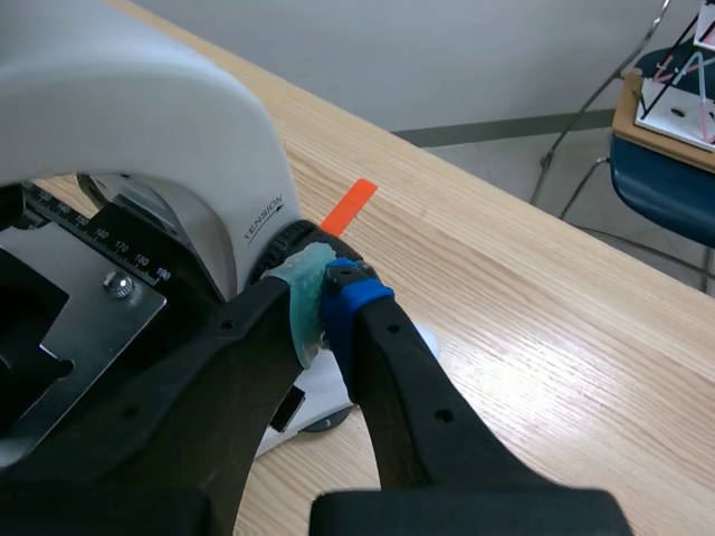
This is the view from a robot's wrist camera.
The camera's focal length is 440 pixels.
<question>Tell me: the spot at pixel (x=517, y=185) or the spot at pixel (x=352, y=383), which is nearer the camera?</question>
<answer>spot at pixel (x=352, y=383)</answer>
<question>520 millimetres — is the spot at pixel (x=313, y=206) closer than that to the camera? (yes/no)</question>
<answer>yes</answer>
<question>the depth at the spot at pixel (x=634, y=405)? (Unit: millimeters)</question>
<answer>328</answer>
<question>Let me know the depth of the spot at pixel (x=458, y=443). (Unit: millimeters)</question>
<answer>62</answer>
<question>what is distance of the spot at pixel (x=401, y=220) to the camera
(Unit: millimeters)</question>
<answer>395</answer>
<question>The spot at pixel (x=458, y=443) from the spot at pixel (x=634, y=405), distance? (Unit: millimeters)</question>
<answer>338</answer>
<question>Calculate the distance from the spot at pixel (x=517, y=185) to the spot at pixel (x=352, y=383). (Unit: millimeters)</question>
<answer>1306</answer>
